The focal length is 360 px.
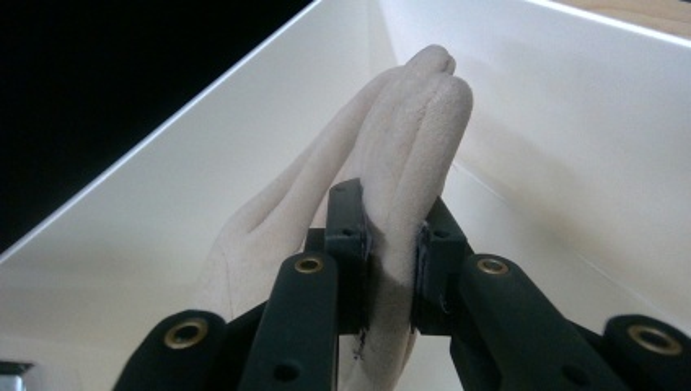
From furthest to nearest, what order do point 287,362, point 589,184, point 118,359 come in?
1. point 118,359
2. point 589,184
3. point 287,362

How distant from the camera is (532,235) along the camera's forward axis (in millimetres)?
216

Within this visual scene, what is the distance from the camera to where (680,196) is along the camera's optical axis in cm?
12.2

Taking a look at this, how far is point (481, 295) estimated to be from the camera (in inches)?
2.46

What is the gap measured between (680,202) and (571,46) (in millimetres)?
68

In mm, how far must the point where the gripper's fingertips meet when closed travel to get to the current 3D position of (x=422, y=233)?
32

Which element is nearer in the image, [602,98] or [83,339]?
[602,98]

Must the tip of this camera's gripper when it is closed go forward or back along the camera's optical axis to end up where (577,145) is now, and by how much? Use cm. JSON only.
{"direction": "forward", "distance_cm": 3.3}

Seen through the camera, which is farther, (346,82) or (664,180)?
(346,82)

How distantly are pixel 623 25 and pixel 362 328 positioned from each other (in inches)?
4.35

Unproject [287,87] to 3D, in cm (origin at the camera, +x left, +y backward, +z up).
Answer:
(3.2, -19.6, 6.0)

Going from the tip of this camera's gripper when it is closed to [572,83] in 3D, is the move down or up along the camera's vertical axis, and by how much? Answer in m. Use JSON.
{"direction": "up", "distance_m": 0.047}

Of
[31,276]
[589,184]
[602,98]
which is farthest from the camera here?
[31,276]

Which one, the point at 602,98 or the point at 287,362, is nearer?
the point at 287,362

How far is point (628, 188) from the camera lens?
13.9cm

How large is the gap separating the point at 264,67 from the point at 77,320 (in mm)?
185

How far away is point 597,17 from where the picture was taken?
0.343 feet

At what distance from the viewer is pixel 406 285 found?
8.3 cm

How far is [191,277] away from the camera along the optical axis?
0.793 ft

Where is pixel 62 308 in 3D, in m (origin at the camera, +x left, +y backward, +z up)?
(0.160, -0.200, -0.065)

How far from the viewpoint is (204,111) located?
0.587 feet

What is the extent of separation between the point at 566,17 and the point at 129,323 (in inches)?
11.20

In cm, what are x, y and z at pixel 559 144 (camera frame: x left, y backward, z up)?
(-9.4, -15.4, 2.2)

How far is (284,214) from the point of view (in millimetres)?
132

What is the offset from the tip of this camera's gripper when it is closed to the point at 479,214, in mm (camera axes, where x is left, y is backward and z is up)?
(-81, -122, -6)

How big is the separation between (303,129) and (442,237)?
15.9 centimetres
